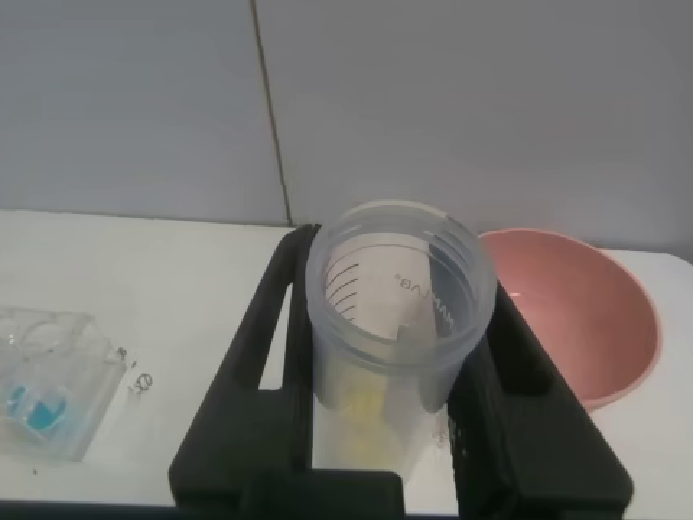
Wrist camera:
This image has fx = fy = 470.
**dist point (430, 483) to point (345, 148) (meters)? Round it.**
Best guess: 0.27 m.

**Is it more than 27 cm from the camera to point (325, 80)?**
yes

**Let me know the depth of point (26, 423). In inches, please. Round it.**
Depth: 12 in.

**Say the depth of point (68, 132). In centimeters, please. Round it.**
Its depth is about 44 cm.

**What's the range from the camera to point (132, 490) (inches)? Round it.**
It's roughly 12 in from the lens.

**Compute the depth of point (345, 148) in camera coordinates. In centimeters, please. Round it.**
Approximately 41 cm.

